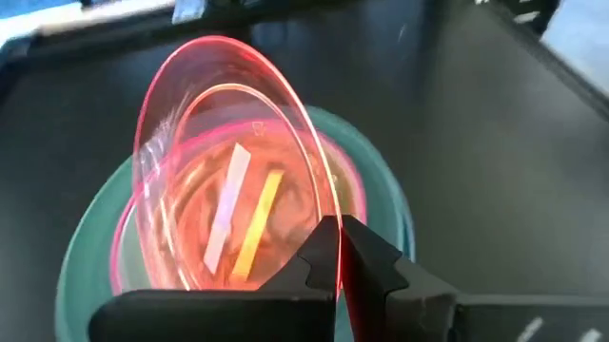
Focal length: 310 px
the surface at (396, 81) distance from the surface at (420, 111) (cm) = 5.5
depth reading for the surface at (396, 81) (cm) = 35.1
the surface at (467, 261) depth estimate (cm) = 22.4
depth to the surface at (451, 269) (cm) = 22.2
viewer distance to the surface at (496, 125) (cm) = 29.4
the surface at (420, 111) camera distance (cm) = 31.8
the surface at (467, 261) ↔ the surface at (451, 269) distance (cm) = 1.4
